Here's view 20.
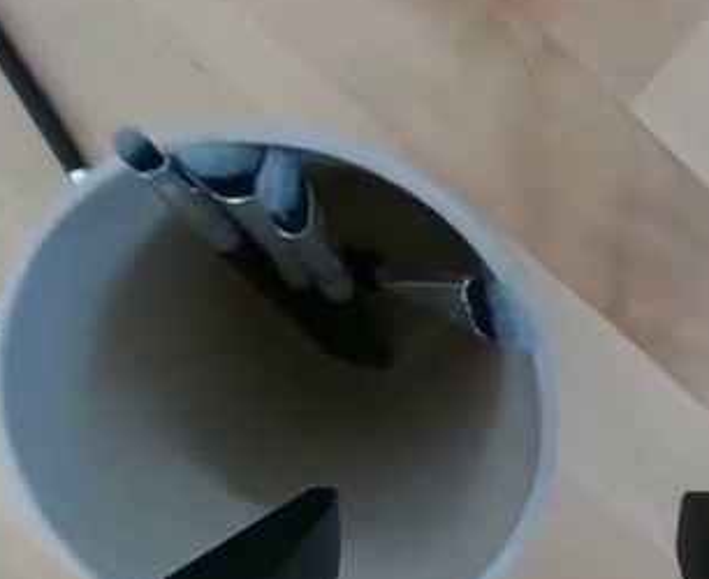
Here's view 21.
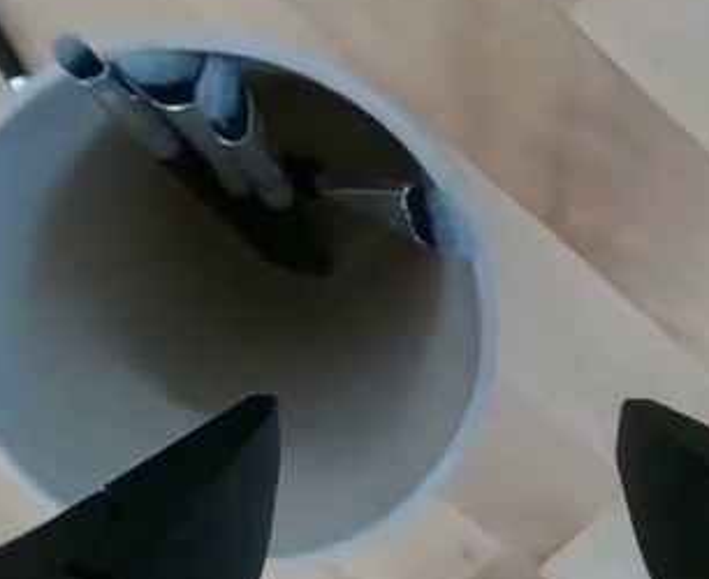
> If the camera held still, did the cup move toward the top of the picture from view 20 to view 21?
yes
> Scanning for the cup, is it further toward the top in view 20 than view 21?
no
